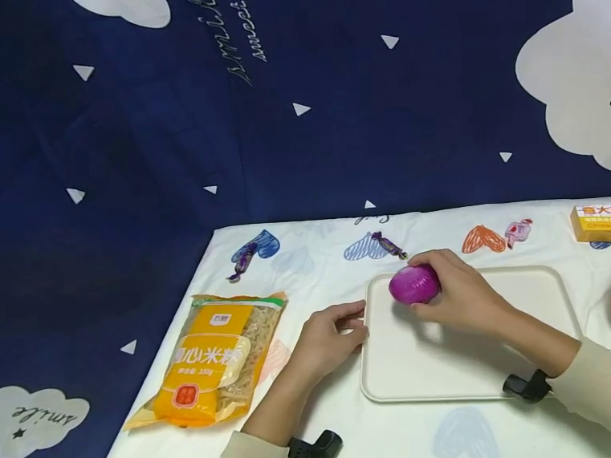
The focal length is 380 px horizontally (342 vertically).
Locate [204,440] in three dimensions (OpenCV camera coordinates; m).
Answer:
(-0.118, 0.286, 0.495)

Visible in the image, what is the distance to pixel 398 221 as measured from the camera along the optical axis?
69.2 cm

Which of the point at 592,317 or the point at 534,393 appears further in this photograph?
the point at 592,317

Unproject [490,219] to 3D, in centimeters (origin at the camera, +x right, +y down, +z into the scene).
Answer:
(33.4, -2.0, 63.5)

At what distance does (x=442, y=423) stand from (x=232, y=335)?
1.006ft

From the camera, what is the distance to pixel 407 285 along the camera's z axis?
0.47 m

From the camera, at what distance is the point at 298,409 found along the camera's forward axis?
0.43 metres

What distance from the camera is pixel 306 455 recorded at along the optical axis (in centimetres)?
41.5

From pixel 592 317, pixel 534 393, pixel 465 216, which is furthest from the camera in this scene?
pixel 465 216

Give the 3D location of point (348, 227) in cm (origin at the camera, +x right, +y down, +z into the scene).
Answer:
(8.2, -0.4, 71.5)

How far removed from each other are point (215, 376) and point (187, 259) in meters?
0.26

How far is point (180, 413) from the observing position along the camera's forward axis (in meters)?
0.51

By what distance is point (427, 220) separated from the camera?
2.234ft

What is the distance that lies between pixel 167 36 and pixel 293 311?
0.45m

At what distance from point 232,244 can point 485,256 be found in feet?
1.50

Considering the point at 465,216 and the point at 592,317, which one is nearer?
the point at 592,317

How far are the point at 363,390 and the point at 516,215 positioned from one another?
425 millimetres

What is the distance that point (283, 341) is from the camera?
1.907ft

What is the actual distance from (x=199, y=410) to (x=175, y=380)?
0.05 metres

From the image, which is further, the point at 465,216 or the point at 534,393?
the point at 465,216

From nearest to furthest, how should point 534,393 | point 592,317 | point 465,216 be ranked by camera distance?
point 534,393
point 592,317
point 465,216

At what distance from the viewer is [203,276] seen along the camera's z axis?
2.334 ft

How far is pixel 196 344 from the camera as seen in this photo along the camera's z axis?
22.09 inches
